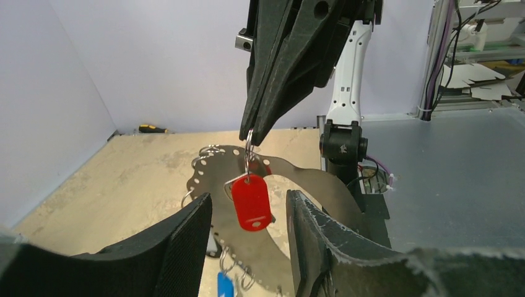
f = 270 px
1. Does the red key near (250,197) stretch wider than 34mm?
no
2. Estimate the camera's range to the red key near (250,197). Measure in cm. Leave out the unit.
16.4
